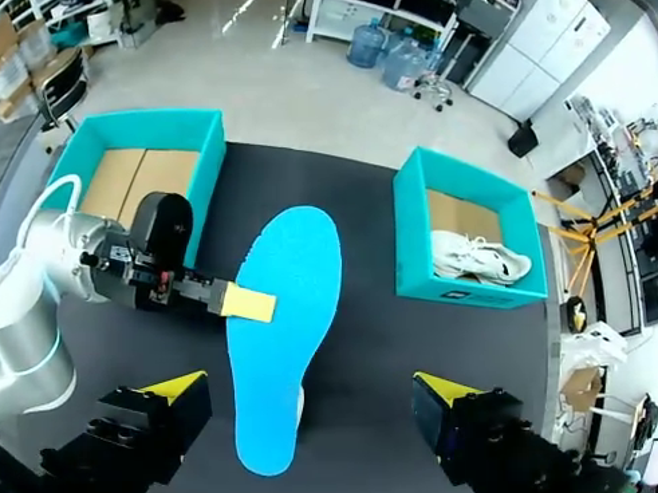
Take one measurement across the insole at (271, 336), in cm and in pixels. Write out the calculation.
Physical size ≈ 7.8 cm
Opposite edges: (227, 324), (317, 349)
Size in pixels = √((317 − 227)² + (349 − 324)²) = 93 px
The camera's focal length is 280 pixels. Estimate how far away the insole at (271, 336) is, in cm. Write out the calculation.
Depth = focal length × physical size / size in pixels = 280 × 7.8 / 93 = 23.5 cm
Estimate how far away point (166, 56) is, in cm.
169.1
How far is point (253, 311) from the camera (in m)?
0.217
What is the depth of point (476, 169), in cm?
55.1
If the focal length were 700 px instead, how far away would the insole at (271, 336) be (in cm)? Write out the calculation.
Depth = focal length × physical size / size in pixels = 700 × 7.8 / 93 = 58.7 cm
